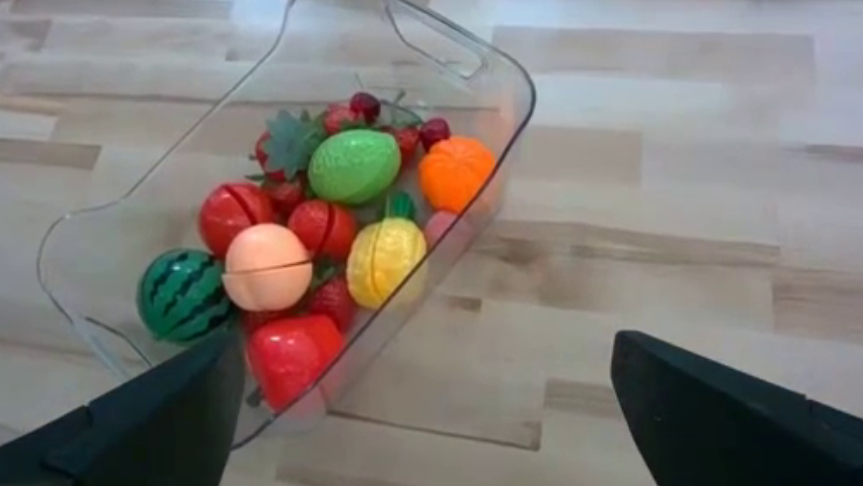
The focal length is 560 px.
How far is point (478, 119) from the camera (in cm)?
41.0
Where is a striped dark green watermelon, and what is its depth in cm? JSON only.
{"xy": [185, 307], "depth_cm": 33.4}
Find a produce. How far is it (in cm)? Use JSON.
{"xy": [357, 159], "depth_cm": 35.3}
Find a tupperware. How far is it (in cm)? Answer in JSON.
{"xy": [362, 40], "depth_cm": 45.0}
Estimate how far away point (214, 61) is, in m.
0.47
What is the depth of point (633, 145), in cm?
38.4
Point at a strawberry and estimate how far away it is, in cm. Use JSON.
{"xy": [331, 302], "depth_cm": 34.6}
